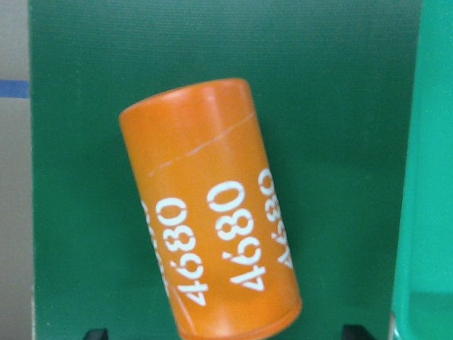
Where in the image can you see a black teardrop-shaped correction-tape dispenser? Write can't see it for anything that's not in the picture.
can't see it
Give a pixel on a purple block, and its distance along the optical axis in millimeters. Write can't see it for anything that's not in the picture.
can't see it
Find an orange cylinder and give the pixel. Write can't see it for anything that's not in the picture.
(209, 210)
